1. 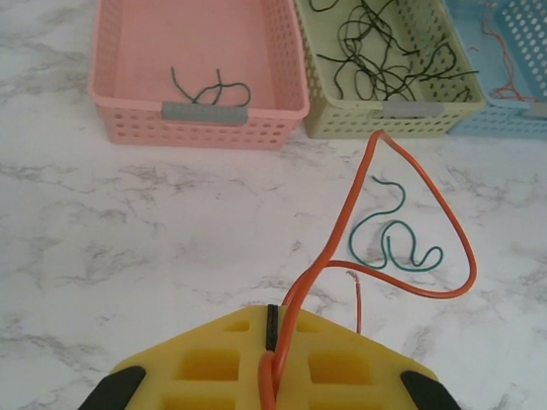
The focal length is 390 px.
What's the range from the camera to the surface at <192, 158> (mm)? about 431 mm
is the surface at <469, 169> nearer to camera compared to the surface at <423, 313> no
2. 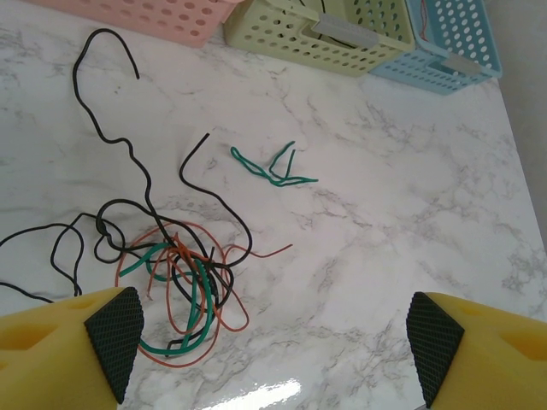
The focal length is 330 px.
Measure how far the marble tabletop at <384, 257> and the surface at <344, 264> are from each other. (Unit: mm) about 65 mm
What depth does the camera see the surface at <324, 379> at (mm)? about 316 mm
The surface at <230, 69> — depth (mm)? about 342 mm
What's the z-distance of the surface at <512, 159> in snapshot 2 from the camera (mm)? about 627 mm
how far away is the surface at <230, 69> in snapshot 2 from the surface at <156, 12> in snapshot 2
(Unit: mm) about 90 mm
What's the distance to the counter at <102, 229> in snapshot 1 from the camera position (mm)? about 374 mm
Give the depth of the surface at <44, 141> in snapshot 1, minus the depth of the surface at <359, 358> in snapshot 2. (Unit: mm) 57 mm
